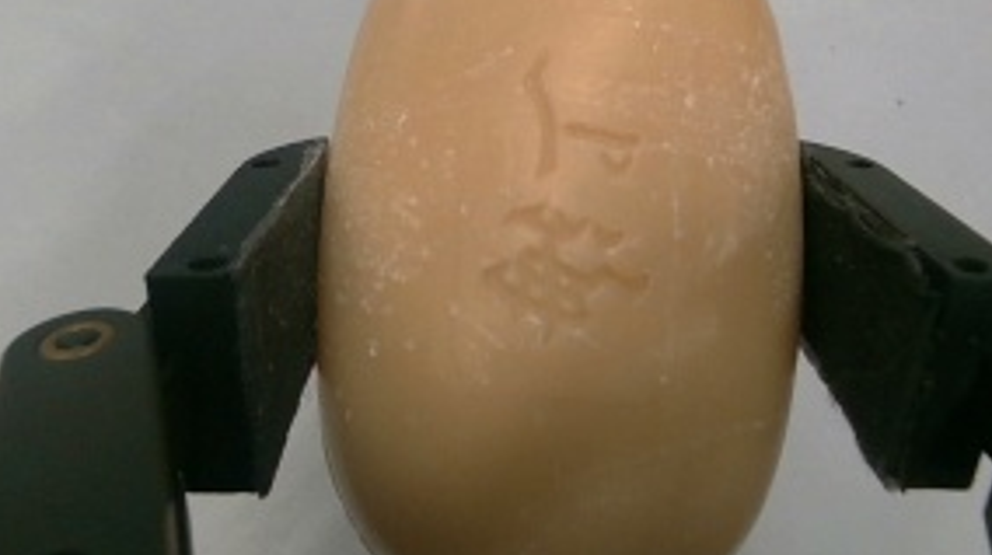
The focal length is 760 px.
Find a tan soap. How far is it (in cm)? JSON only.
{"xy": [560, 221], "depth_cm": 8.0}
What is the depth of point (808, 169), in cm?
10.1
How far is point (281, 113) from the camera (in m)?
0.171
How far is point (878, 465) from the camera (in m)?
0.082
